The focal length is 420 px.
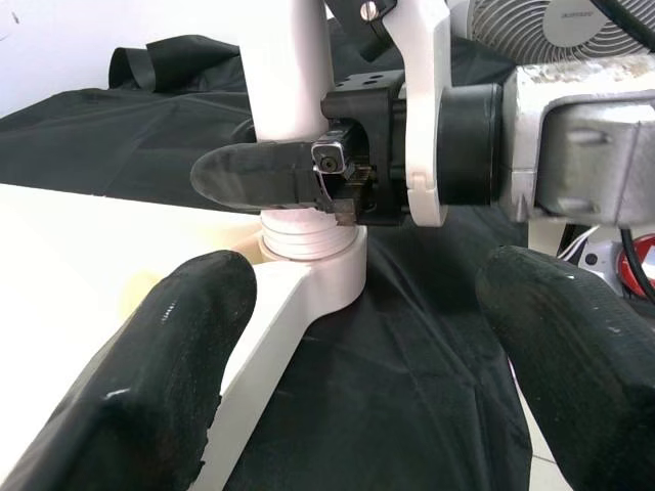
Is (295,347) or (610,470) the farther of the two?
(295,347)

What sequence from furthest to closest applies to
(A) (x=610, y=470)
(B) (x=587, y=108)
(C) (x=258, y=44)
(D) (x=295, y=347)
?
(D) (x=295, y=347) > (C) (x=258, y=44) > (B) (x=587, y=108) > (A) (x=610, y=470)

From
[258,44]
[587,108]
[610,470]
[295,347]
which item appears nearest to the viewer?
[610,470]

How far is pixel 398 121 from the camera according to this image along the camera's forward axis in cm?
14.3

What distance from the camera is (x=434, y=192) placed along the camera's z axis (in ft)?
0.467

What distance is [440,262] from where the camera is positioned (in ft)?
0.785

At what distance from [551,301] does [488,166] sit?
77 mm

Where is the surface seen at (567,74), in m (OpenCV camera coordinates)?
(0.071, -0.052, 0.122)

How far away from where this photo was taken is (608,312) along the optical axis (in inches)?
2.54

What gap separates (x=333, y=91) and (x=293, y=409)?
0.133 meters

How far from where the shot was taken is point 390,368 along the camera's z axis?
0.636 ft

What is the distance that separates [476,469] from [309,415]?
0.069m

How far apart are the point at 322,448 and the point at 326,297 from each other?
7.0cm

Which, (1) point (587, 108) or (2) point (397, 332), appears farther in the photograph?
(2) point (397, 332)

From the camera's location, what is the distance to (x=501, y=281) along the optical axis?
8.9 cm

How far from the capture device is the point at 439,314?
213 mm

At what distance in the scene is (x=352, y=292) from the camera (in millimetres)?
216

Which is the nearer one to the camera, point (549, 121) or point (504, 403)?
point (549, 121)

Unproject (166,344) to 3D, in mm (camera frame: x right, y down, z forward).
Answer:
(-24, 14, 63)

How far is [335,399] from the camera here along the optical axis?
185 millimetres

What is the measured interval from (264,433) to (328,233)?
0.089 metres

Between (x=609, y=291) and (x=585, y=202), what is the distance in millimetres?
63

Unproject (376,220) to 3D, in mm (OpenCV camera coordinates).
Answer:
(19, -12, 163)
